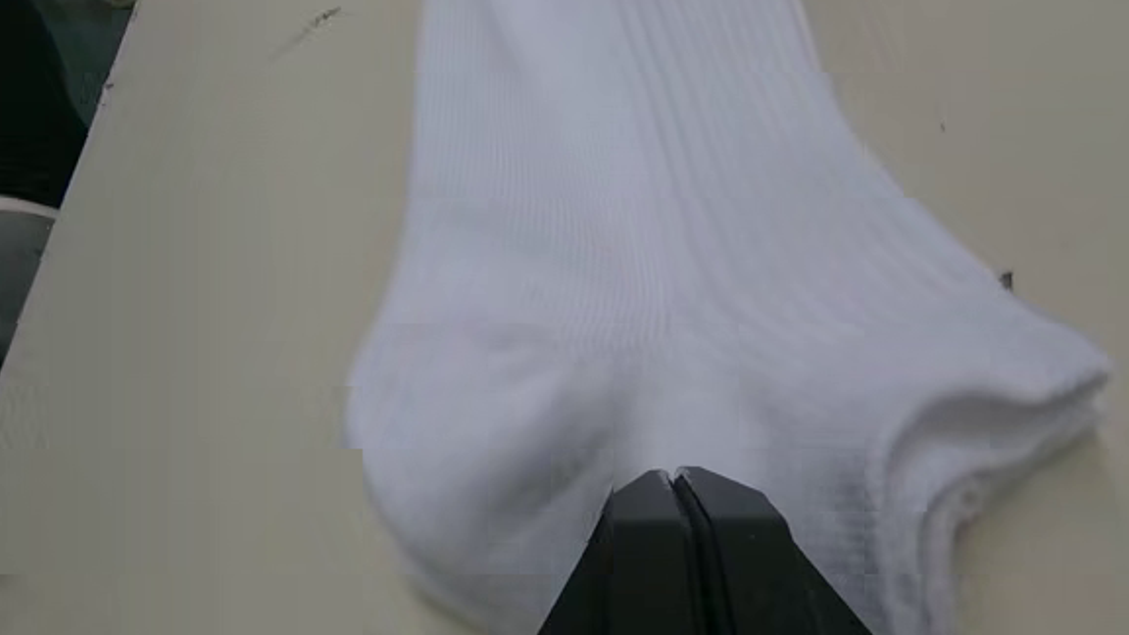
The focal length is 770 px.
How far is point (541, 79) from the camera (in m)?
0.152
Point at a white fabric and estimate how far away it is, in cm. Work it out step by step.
Position in the image: (663, 269)
Endpoints: (402, 254), (1103, 360)
Apparent span = √((1103 - 402)² + (360 - 254)²) = 709 px
True span ≈ 11.0 cm
Depth = focal length · true span / apparent span = 770 · 11.0 / 709 = 11.9 cm
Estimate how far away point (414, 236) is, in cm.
13.4
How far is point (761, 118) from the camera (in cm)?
14.3
